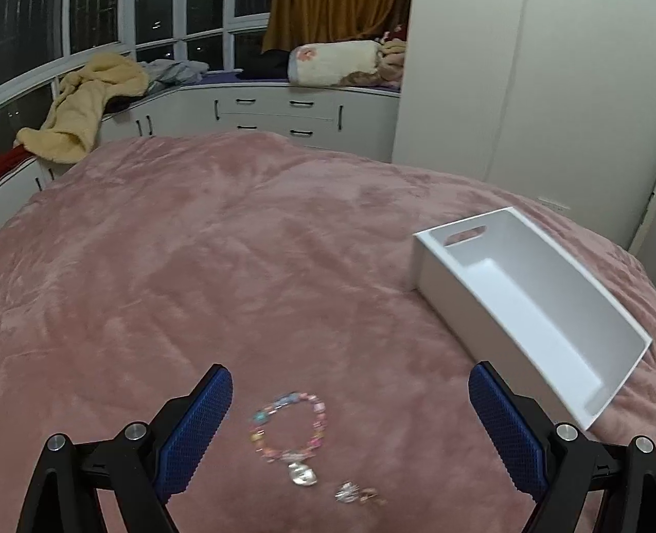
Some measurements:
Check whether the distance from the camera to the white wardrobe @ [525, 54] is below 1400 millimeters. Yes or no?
Yes.
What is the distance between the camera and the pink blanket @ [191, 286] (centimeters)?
38.3 centimeters.
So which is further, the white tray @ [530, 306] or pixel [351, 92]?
Pixel [351, 92].
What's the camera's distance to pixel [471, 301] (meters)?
0.305 meters.
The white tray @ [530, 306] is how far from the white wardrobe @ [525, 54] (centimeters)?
101.0 centimeters.
